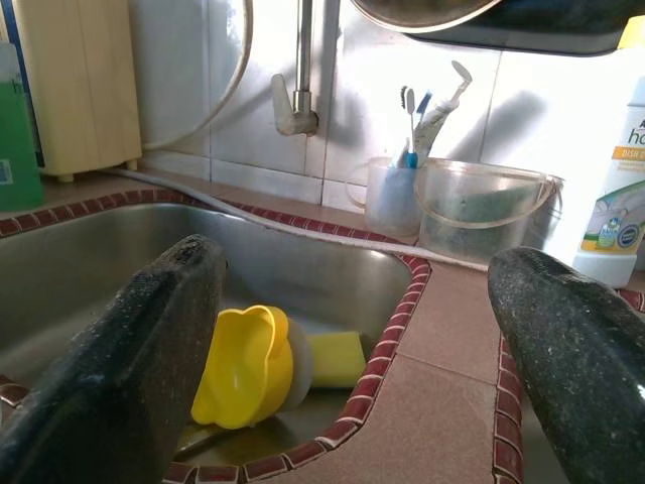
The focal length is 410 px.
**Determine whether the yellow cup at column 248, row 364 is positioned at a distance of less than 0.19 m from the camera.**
Nope

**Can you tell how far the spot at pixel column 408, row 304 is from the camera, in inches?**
Somewhere near 12.9 in.

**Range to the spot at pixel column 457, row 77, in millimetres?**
Roughly 377 mm from the viewpoint.

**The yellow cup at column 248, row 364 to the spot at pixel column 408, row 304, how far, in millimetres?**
Somewhere around 183 mm.

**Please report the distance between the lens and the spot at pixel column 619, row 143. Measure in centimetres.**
Approximately 33.0 cm.

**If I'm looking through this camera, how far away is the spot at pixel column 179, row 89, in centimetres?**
The depth is 60.5 cm.

